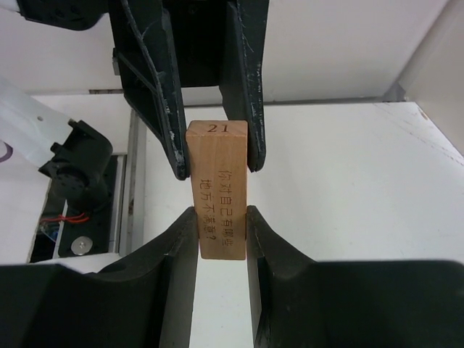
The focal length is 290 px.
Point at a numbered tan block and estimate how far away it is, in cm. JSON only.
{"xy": [216, 143], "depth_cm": 11.8}
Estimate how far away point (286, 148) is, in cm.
60.6
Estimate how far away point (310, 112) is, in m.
0.690
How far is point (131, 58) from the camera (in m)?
0.148
